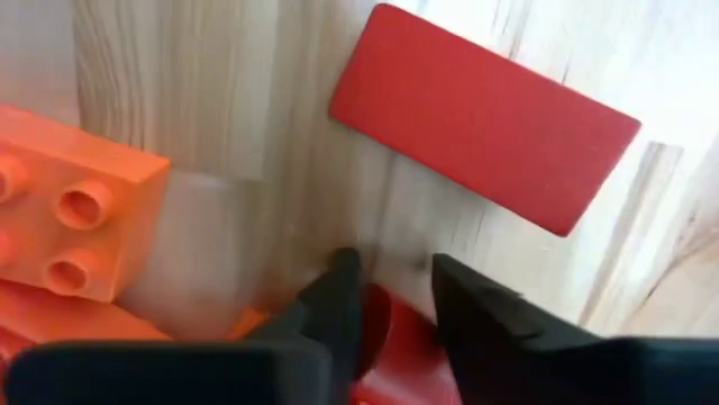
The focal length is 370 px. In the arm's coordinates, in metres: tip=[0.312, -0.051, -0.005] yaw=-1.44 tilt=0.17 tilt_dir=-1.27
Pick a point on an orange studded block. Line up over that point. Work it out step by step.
Orange studded block: at (67, 208)
Spot straight below the gripper: (399, 264)
Error right in the picture ~ -0.074 m
Error up in the picture ~ 0.029 m
Picture right, in the arm's axes = (cos(yaw), sin(yaw)) = (cos(-1.44), sin(-1.44)) = (0.130, -0.991)
Picture up, in the arm's axes = (-sin(yaw), cos(yaw)) = (0.991, 0.130)
Move = error right * picture right + error up * picture up = -0.074 * (0.130, -0.991) + 0.029 * (0.991, 0.130) = (0.019, 0.077) m
Goal = tip + move = (0.312, -0.051) + (0.019, 0.077) = (0.331, 0.026) m
Length of the move = sqrt(0.019**2 + 0.077**2) = 0.079 m
Lined up before the move (within 0.02 m)? 0.079 >= 0.02, so no
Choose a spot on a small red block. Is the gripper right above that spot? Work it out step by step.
Small red block: at (387, 336)
Spot straight below the gripper: (399, 264)
Error right in the picture ~ -0.010 m
Error up in the picture ~ -0.005 m
Picture right, in the arm's axes = (cos(yaw), sin(yaw)) = (cos(-1.44), sin(-1.44)) = (0.130, -0.991)
Picture up, in the arm's axes = (-sin(yaw), cos(yaw)) = (0.991, 0.130)
Move = error right * picture right + error up * picture up = -0.010 * (0.130, -0.991) + (-0.005) * (0.991, 0.130) = (-0.006, 0.009) m
Goal = tip + move = (0.312, -0.051) + (-0.006, 0.009) = (0.306, -0.042) m
Length of the move = sqrt((-0.006)**2 + 0.009**2) = 0.011 m
Lined up (within 0.02 m)? 0.011 < 0.02, so yes
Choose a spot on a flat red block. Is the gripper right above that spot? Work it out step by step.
Flat red block: at (484, 116)
Spot straight below the gripper: (399, 264)
Error right in the picture ~ 0.012 m
Error up in the picture ~ 0.046 m
Picture right, in the arm's axes = (cos(yaw), sin(yaw)) = (cos(-1.44), sin(-1.44)) = (0.130, -0.991)
Picture up, in the arm's axes = (-sin(yaw), cos(yaw)) = (0.991, 0.130)
Move = error right * picture right + error up * picture up = 0.012 * (0.130, -0.991) + 0.046 * (0.991, 0.130) = (0.047, -0.006) m
Goal = tip + move = (0.312, -0.051) + (0.047, -0.006) = (0.359, -0.057) m
Length of the move = sqrt(0.047**2 + (-0.006)**2) = 0.047 m
Lined up (within 0.02 m)? 0.047 >= 0.02, so no
